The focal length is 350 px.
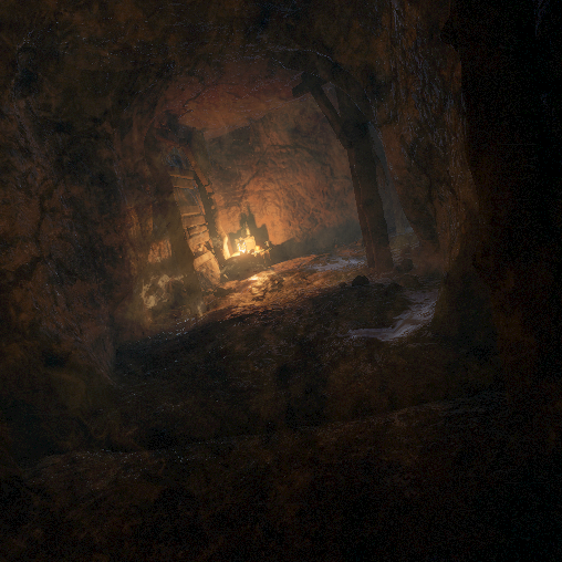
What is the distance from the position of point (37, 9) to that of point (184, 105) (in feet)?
14.6

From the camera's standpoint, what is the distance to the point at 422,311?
4.83 meters

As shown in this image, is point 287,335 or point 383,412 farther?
point 287,335

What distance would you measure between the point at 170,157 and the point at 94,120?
4.78 meters

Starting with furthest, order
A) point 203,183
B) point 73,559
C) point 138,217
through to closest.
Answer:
point 203,183 > point 138,217 > point 73,559

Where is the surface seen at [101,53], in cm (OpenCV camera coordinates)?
(-252, -320, 485)

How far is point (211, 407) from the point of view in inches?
148

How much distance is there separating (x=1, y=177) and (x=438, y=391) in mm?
5169

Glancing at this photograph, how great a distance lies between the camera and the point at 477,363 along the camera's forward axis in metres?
3.30

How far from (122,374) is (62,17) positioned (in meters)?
4.60

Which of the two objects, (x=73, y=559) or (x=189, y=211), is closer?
(x=73, y=559)

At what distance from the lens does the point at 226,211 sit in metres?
12.4

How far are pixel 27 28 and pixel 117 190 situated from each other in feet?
8.98

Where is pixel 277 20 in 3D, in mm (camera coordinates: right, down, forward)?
(-54, -3821, 5078)

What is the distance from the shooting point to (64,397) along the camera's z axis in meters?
3.96

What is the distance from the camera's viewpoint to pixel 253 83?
7617mm

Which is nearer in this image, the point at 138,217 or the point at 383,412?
the point at 383,412

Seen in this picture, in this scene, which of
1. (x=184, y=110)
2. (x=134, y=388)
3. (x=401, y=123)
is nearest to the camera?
(x=134, y=388)

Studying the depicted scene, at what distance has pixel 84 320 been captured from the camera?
206 inches

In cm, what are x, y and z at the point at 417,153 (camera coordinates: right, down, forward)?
(187, -175, 481)

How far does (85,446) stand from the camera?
12.0 feet

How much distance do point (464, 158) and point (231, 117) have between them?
26.2 ft

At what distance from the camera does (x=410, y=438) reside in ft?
8.59
